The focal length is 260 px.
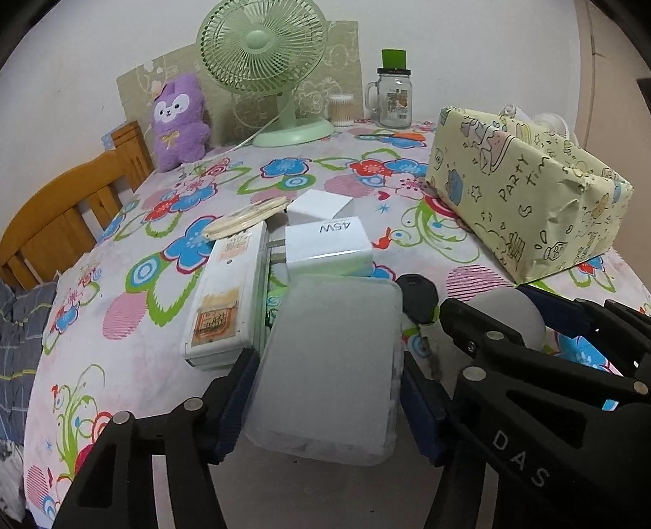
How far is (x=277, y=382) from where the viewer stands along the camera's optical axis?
0.089m

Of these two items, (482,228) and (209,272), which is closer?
(209,272)

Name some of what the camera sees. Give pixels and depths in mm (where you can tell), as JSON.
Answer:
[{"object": "glass mug", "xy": [391, 99]}, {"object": "translucent plastic box", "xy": [330, 371], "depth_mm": 90}, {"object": "purple plush", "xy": [179, 120], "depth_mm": 415}, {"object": "green fan", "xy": [262, 43]}, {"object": "long white labelled box", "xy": [228, 298], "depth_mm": 137}, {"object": "wooden chair", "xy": [67, 213]}]

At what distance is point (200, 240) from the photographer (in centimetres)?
23.8

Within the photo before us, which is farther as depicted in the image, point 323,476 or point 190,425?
point 323,476

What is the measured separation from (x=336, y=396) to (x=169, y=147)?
0.562 metres

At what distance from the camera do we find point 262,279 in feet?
0.532

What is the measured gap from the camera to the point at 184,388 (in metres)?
0.127

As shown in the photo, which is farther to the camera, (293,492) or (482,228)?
(482,228)

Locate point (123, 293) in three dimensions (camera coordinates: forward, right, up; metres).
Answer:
(0.195, -0.193, -0.023)

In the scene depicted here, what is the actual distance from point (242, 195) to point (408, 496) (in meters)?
0.321

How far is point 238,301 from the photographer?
134mm

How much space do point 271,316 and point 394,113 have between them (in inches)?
19.90

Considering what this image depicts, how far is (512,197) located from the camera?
0.144m

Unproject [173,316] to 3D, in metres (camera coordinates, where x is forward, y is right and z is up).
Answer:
(0.169, -0.114, -0.037)

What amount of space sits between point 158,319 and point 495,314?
0.725 ft

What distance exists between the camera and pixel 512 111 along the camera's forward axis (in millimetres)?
502

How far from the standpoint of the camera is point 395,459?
9.3 centimetres
